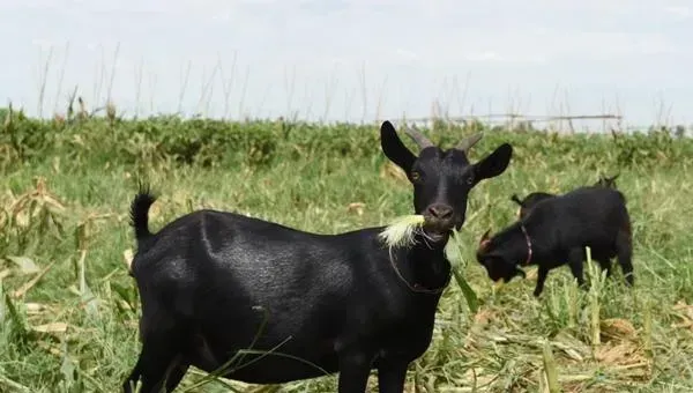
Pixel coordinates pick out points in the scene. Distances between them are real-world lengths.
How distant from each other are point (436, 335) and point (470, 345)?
0.21 metres

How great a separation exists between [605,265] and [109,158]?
8216mm

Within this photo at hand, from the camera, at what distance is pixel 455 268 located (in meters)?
3.25

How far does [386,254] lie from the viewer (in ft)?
10.8

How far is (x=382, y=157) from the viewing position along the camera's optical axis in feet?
49.7

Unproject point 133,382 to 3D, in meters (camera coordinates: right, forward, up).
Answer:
(-0.82, 3.45, -0.71)

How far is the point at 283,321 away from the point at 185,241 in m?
0.49

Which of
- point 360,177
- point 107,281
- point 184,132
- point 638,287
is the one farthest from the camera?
point 184,132

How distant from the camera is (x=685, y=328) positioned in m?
5.49

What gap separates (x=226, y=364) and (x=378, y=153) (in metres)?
13.1

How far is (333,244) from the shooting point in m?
3.41

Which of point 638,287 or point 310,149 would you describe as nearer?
point 638,287

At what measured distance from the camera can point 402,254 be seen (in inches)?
129

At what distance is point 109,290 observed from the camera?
5211mm

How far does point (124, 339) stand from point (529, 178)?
8192 mm

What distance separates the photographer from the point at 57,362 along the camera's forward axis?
4336 millimetres

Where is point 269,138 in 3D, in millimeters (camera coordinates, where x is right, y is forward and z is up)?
(-1403, 16344, 1065)

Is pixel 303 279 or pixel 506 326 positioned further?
pixel 506 326

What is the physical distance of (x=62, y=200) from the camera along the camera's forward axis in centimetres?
890

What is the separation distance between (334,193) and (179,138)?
5.43m

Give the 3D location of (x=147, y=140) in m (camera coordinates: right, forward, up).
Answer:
(-3.24, 14.56, 0.91)

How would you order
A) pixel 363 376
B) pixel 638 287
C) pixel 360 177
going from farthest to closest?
pixel 360 177 > pixel 638 287 > pixel 363 376

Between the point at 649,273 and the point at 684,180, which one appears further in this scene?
the point at 684,180
